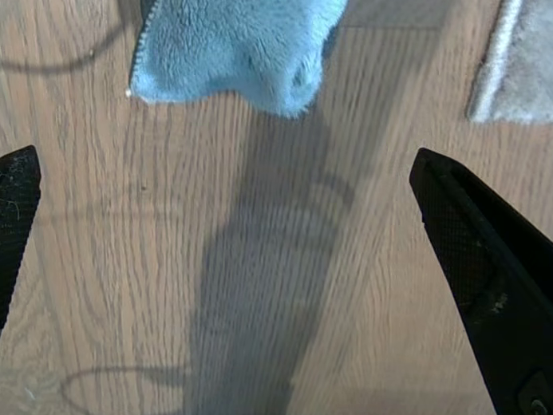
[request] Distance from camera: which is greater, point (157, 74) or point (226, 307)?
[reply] point (226, 307)
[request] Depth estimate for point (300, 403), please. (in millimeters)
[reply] approx. 507 mm
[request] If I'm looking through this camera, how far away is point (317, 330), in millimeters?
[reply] approx. 449 mm
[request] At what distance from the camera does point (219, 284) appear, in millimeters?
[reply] approx. 408 mm
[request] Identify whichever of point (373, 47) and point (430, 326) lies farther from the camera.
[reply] point (430, 326)
